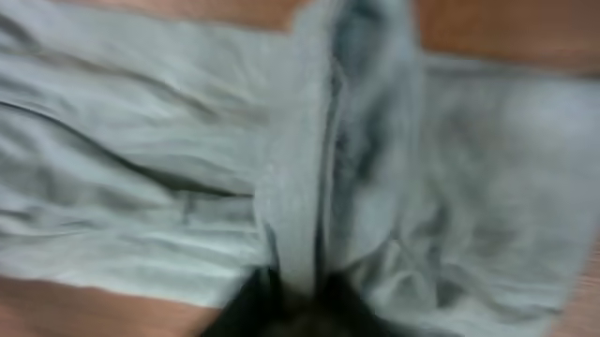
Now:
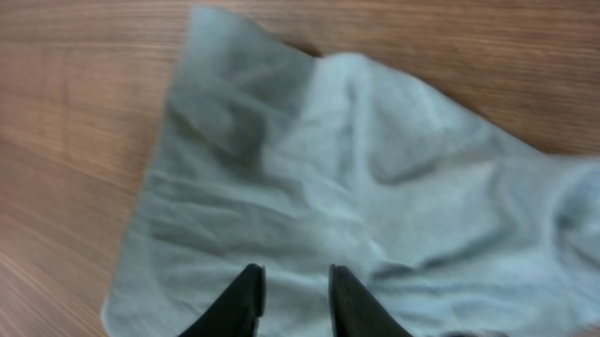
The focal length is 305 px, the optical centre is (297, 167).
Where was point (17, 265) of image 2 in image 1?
out of view
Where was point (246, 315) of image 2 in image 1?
on the gripper
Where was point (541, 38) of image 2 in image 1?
out of view
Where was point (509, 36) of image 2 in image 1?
out of view
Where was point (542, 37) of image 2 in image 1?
out of view
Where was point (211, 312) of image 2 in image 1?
on the gripper
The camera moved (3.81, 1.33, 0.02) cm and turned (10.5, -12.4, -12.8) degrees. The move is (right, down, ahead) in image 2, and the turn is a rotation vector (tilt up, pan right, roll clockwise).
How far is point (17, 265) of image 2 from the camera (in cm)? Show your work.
Same point in image 1: out of view, so can't triangulate
Estimated depth ≈ 32.0 cm
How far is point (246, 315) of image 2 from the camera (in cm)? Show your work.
Same point in image 1: it moves with the camera, so can't triangulate
Estimated depth ≈ 6.9 cm
